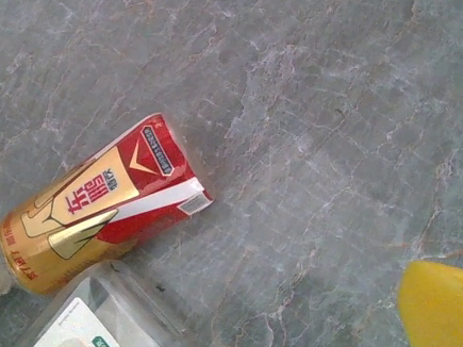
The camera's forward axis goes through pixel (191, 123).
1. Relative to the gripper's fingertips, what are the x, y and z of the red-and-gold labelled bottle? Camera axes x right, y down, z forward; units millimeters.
(-60, 14, 170)
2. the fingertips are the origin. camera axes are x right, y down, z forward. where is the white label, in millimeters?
(-60, 96, 151)
